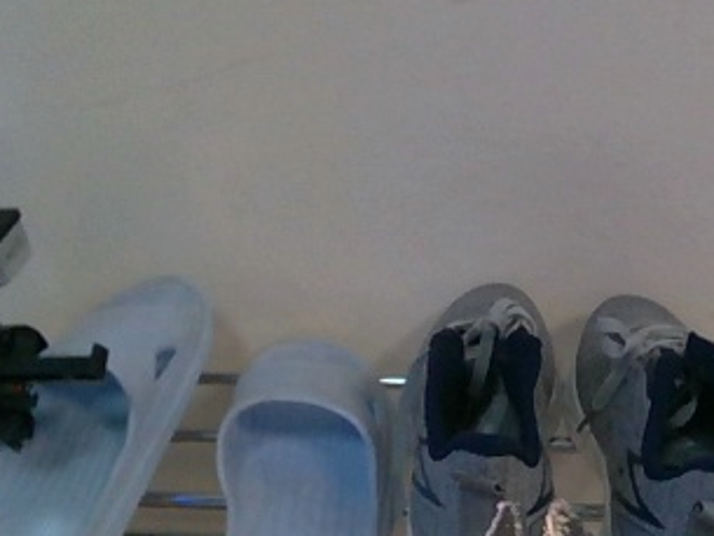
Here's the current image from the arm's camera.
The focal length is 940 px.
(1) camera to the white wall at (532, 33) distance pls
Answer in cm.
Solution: 54.0 cm.
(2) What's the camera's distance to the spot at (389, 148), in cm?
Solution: About 59.1 cm from the camera.
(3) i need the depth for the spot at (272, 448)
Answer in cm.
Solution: 56.3 cm or so.
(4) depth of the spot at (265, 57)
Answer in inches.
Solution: It's about 22.6 in away.
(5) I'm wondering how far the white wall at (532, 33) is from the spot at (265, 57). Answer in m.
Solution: Roughly 0.159 m.
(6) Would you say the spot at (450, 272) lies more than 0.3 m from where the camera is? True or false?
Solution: true
